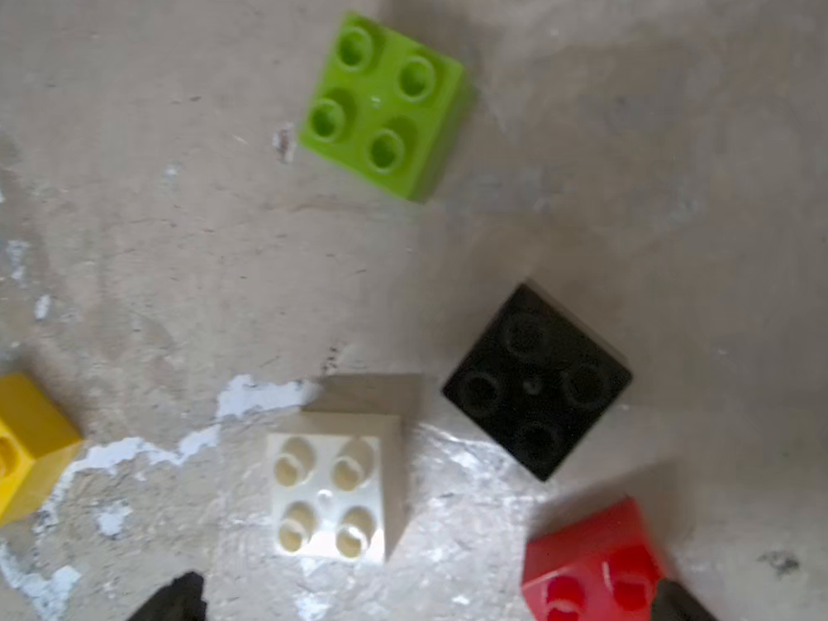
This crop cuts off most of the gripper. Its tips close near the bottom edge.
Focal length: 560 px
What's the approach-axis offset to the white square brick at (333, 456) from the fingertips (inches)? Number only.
1.9
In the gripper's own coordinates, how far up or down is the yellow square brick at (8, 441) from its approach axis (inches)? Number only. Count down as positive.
1.0
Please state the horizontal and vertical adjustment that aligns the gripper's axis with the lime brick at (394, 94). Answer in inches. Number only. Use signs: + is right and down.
(-0.2, -2.7)
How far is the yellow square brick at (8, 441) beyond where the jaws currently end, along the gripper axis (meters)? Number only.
0.070
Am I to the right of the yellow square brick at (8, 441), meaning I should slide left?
yes
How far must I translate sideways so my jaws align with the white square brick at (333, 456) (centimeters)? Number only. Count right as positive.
-2.2
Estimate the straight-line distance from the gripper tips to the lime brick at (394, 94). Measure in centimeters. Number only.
10.1
